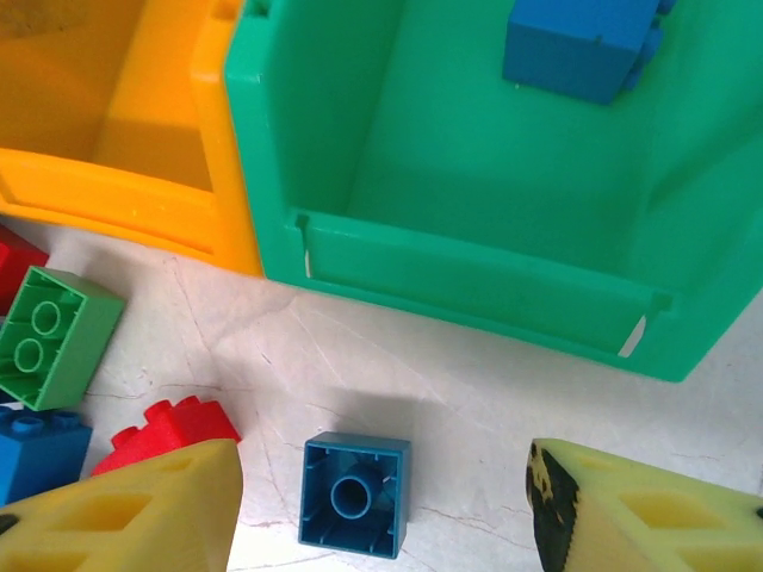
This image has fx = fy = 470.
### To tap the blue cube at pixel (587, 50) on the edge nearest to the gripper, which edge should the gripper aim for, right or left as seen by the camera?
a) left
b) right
a)

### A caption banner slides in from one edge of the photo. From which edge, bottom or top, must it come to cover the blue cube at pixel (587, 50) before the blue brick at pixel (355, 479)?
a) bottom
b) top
b)

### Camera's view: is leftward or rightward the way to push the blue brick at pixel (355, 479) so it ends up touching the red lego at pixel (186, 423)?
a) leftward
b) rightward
a)

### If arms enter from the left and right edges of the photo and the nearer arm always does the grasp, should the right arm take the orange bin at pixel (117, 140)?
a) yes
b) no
b)

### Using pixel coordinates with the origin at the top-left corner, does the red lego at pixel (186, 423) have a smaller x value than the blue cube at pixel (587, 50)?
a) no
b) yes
b)

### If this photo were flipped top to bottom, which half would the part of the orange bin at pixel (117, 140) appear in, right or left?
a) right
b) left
b)

